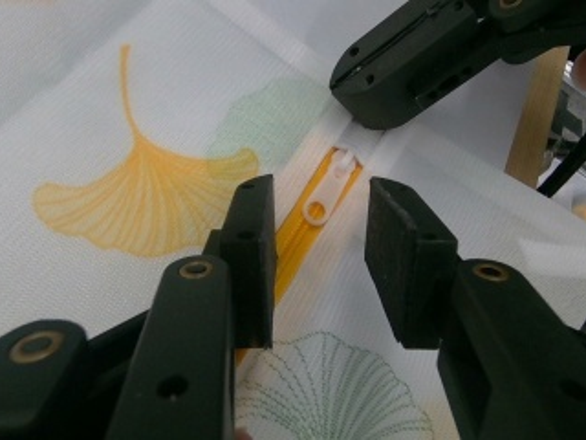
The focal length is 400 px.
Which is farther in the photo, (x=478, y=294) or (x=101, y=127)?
(x=101, y=127)

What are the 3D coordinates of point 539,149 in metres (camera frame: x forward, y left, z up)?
(0.170, -0.106, 0.030)

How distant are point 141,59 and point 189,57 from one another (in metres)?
0.014

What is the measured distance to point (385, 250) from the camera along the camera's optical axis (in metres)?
0.087

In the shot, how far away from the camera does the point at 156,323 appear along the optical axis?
0.055 meters

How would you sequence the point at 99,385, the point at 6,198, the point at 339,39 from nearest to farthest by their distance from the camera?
the point at 99,385 → the point at 6,198 → the point at 339,39

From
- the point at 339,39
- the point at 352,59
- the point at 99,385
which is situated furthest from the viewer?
the point at 339,39

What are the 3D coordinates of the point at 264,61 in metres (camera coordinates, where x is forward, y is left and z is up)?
(0.131, 0.009, 0.052)

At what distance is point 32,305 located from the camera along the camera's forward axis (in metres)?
0.086

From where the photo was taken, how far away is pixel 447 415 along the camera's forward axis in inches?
4.46

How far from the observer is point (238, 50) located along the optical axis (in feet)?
0.423

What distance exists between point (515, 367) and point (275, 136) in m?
0.092

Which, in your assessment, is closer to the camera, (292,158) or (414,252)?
(414,252)

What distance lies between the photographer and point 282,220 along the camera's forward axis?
4.50 inches

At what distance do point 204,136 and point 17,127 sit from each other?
45 millimetres

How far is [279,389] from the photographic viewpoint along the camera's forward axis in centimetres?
9.9

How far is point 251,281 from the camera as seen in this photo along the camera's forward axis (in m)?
0.072

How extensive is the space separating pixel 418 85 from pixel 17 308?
0.367 feet

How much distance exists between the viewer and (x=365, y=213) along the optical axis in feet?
0.412

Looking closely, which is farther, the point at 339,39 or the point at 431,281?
the point at 339,39

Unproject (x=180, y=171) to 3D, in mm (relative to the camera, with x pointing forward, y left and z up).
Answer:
(108, 31, 13)

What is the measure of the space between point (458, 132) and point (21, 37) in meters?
0.145

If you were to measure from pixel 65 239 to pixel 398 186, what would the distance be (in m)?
0.079
